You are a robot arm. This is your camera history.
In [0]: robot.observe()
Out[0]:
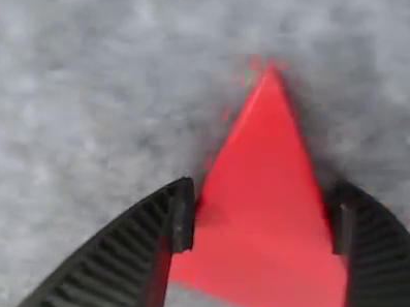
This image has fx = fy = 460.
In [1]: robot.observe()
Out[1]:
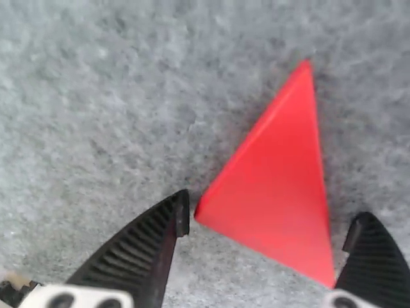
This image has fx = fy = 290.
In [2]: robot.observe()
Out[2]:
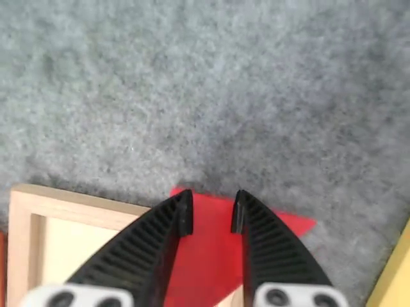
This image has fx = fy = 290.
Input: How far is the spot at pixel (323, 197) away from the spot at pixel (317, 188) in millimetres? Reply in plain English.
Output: approx 6 mm
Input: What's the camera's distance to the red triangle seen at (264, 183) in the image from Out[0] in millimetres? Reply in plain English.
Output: Maybe 109 mm.
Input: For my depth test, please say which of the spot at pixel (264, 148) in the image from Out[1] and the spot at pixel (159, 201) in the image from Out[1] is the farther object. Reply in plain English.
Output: The farther one is the spot at pixel (159, 201) in the image from Out[1].
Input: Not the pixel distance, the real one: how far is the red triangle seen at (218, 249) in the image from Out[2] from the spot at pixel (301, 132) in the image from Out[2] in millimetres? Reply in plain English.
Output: approx 62 mm
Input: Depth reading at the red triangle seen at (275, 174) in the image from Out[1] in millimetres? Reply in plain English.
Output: That's 99 mm.
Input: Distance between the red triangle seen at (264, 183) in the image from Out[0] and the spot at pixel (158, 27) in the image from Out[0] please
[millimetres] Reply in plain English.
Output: The distance is about 43 mm.
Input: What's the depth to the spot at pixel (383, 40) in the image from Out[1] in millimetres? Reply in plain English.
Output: I'd say 80 mm.
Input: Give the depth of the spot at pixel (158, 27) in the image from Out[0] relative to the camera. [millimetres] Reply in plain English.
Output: That's 97 mm.
